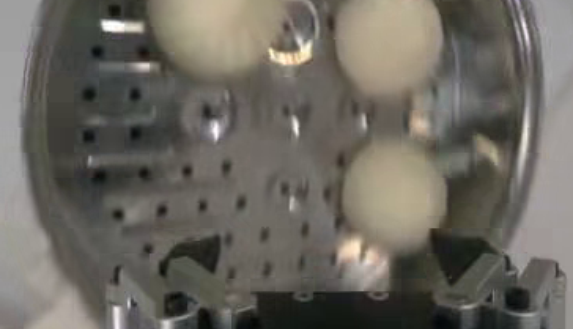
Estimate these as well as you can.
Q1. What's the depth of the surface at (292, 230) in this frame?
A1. 35.1 centimetres

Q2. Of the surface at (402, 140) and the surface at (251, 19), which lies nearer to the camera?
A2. The surface at (251, 19)

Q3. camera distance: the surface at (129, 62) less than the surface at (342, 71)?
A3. Yes

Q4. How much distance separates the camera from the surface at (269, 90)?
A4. 32.9 centimetres

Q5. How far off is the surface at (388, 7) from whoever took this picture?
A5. 30.9 centimetres

